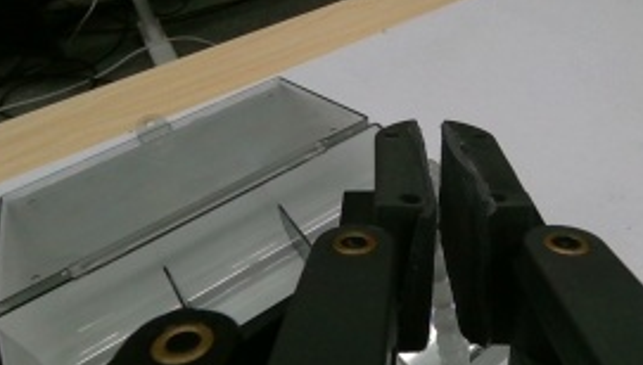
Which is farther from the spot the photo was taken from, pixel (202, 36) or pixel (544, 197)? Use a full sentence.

Ranking pixel (202, 36) and pixel (544, 197) by depth, the farther comes out as pixel (202, 36).

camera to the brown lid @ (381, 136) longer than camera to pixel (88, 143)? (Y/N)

No brown lid in view, so I can't say.

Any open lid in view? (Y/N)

Y.

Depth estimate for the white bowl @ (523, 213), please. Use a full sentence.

This image doesn't seem to have a white bowl in it.

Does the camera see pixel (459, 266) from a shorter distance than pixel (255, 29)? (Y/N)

Y.

